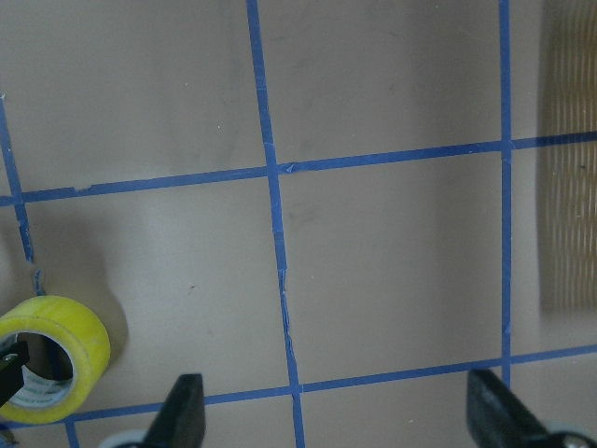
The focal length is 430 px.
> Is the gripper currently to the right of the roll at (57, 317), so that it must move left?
Yes
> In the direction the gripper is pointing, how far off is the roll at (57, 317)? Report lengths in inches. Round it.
9 in
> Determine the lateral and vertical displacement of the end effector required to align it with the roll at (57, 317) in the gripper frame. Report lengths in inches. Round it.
Left 9 in / down 2 in
